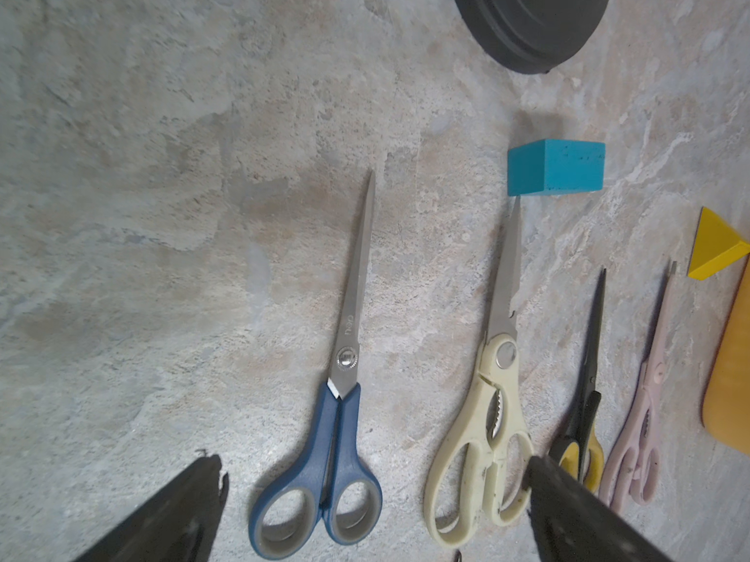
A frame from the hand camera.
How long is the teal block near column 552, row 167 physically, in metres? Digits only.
0.054

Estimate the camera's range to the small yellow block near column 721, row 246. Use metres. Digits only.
0.276

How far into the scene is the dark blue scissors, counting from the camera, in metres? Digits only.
0.153

